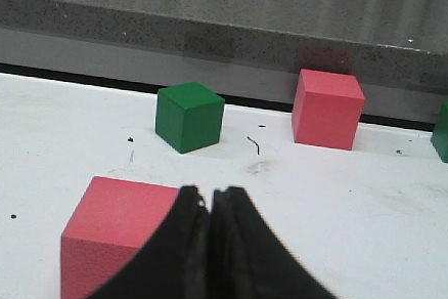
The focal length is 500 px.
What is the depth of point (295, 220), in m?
0.409
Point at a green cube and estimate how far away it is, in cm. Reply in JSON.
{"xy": [188, 117], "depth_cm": 46.3}
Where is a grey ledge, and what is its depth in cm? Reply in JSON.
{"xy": [197, 8], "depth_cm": 58.6}
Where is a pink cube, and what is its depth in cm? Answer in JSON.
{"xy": [116, 235], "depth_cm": 28.3}
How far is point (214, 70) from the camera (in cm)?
57.5
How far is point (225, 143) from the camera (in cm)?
50.5
